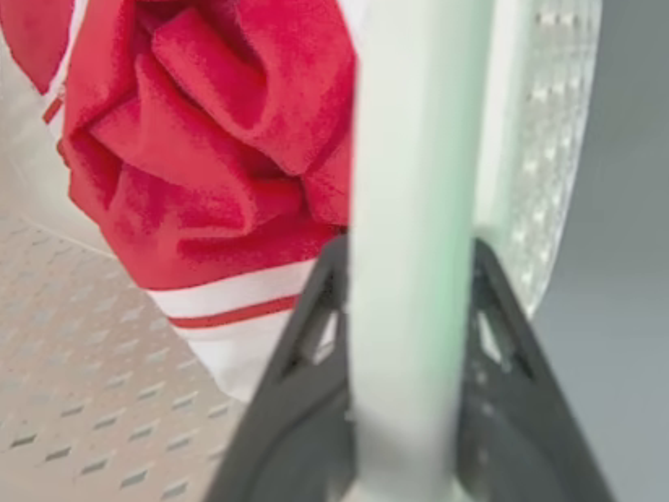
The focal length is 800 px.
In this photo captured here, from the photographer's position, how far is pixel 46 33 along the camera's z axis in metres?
0.299

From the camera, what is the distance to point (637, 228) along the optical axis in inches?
9.95

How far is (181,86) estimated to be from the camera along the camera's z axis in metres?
0.217

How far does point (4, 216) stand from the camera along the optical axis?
1.054 ft

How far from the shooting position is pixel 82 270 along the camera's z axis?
30.3cm

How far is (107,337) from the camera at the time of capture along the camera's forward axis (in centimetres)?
27.1

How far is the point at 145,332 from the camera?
0.896 ft

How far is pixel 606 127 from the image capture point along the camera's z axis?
0.821 feet

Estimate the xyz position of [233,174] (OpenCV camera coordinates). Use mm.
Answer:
(-27, -21, 214)

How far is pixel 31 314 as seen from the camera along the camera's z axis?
281 millimetres

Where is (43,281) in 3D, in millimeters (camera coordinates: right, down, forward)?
(-105, 11, 295)
